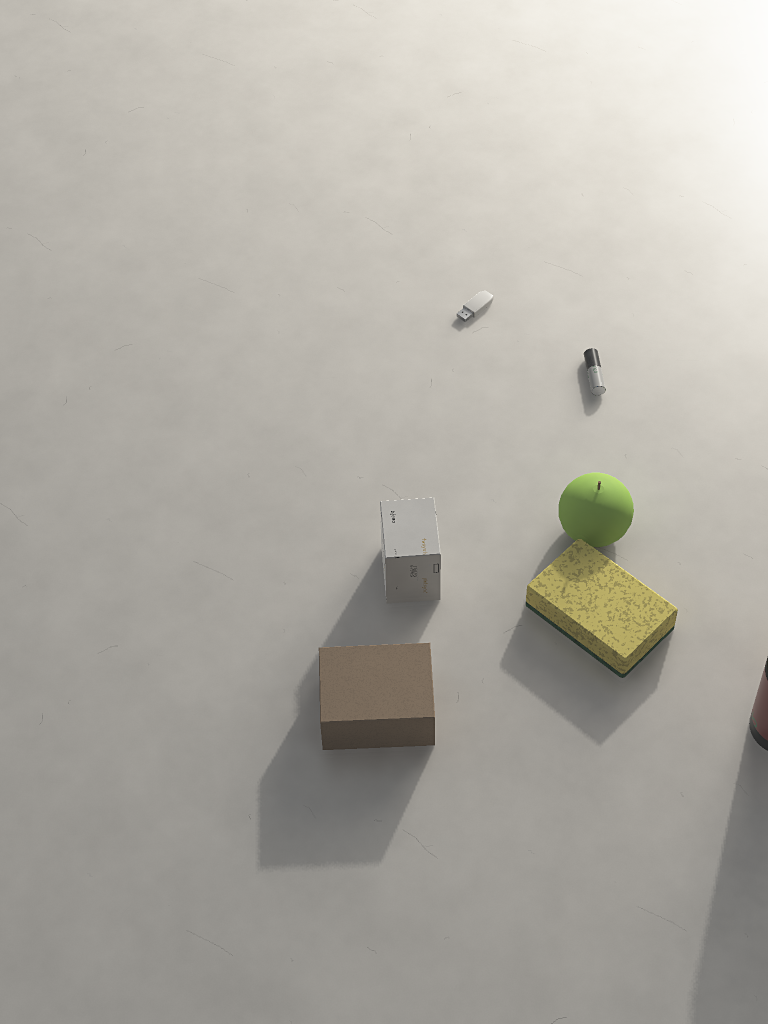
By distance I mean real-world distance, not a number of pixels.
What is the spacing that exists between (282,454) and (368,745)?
33.1 centimetres

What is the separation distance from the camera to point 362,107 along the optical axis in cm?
200.1

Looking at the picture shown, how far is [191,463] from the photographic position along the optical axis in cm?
170.0

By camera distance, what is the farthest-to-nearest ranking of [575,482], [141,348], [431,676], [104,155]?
[104,155]
[141,348]
[575,482]
[431,676]

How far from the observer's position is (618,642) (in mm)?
1534

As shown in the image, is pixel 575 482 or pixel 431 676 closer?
pixel 431 676

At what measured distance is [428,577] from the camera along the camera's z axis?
1.57 m

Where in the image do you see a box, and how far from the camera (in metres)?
[376, 696], 1.487 metres

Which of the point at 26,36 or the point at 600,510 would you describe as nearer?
the point at 600,510

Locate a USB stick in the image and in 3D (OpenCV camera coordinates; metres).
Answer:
[475,305], at (0.093, -0.209, 1.805)

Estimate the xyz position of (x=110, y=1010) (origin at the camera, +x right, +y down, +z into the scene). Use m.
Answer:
(-0.211, 0.385, 1.378)

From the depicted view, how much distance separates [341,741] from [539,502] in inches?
12.49

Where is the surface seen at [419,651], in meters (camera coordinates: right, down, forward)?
(0.030, 0.118, 1.513)

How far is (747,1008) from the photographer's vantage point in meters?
1.37

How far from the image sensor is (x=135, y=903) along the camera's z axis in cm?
143.1

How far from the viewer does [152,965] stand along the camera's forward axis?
1400 millimetres

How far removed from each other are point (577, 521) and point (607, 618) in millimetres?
97

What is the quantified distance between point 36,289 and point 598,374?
1.920 feet

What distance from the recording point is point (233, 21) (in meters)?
2.10
